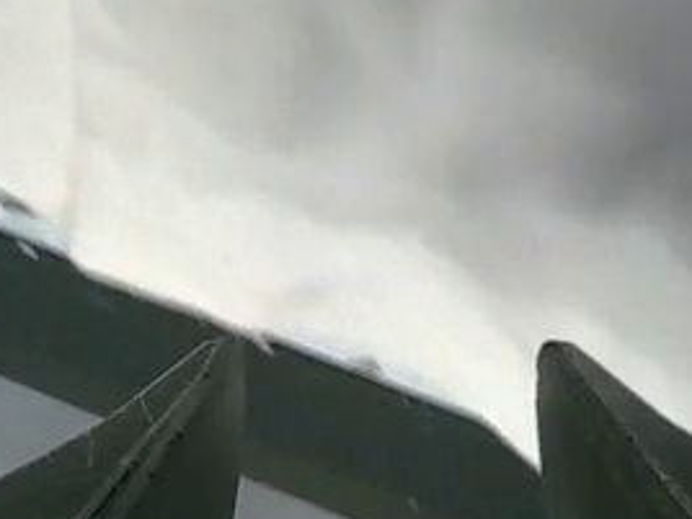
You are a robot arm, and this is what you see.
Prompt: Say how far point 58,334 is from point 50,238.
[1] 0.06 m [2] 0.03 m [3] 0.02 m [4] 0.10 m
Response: [1] 0.06 m

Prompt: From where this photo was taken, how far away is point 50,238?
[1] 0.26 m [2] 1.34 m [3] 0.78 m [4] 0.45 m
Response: [1] 0.26 m

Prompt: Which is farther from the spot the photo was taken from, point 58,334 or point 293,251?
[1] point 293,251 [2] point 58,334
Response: [2] point 58,334

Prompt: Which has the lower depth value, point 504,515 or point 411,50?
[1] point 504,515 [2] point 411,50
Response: [2] point 411,50

